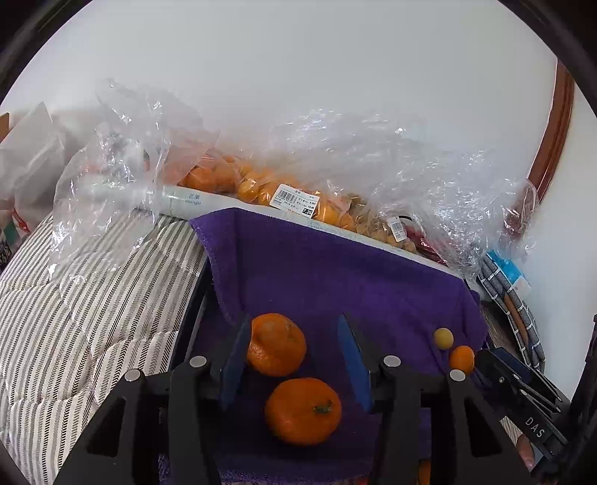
### Which one is deeper in the image, the purple terry towel at column 336, row 276 or the dimpled orange mandarin at column 276, row 344? Reply in plain English.
Farther: the purple terry towel

### Checking: how far is the spot at pixel column 103, row 324 from my camera right now? Reply in plain English.
Its depth is about 12.0 centimetres.

### Which is farther from the spot the photo was taken from, the spot at pixel column 317, row 420 or the spot at pixel column 442, row 365? Reply in plain English.
That's the spot at pixel column 442, row 365.

### Is the camera more than 17 centimetres away from the spot at pixel column 485, row 274? (yes/no)
Yes

